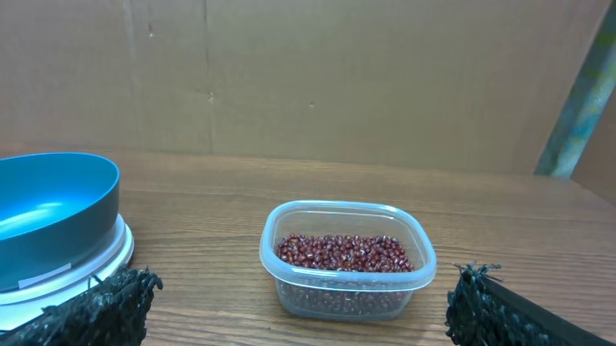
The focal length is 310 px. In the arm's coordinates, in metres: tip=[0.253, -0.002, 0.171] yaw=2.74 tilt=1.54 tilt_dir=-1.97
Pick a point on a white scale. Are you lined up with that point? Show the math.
White scale: pixel (54, 287)
Where the gripper would land if it went straight down: below the image
Gap right in the image: about -0.207 m
Gap up in the image: about 0.122 m
Image right, in the arm's axes = (cos(yaw), sin(yaw)) = (cos(2.74), sin(2.74)) = (-0.920, 0.391)
Image up, in the arm's axes = (-sin(yaw), cos(yaw)) = (-0.391, -0.920)
Move = gap right * image right + gap up * image up = -0.207 * (-0.920, 0.391) + 0.122 * (-0.391, -0.920) = (0.143, -0.193) m
Target = tip + move = (0.253, -0.002) + (0.143, -0.193) = (0.396, -0.195) m
Length of the move = sqrt(0.143^2 + (-0.193)^2) = 0.240 m
Lined up (within 0.02 m)? 0.240 >= 0.02, so no
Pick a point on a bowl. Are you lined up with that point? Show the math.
Bowl: pixel (59, 185)
Where the gripper would land if it went straight down: below the image
Gap right in the image: about -0.277 m
Gap up in the image: about 0.238 m
Image right, in the arm's axes = (cos(yaw), sin(yaw)) = (cos(2.74), sin(2.74)) = (-0.920, 0.391)
Image up, in the arm's axes = (-sin(yaw), cos(yaw)) = (-0.391, -0.920)
Move = gap right * image right + gap up * image up = -0.277 * (-0.920, 0.391) + 0.238 * (-0.391, -0.920) = (0.162, -0.327) m
Target = tip + move = (0.253, -0.002) + (0.162, -0.327) = (0.415, -0.329) m
Length of the move = sqrt(0.162^2 + (-0.327)^2) = 0.365 m
Lined up (within 0.02 m)? 0.365 >= 0.02, so no
